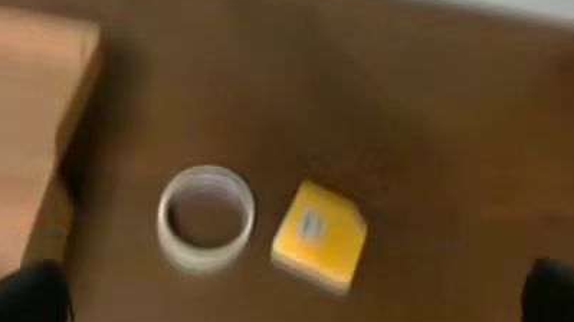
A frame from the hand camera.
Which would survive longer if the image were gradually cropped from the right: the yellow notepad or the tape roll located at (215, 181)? the tape roll
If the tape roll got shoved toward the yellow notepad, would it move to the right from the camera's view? yes
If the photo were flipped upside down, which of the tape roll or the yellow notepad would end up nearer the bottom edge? the tape roll
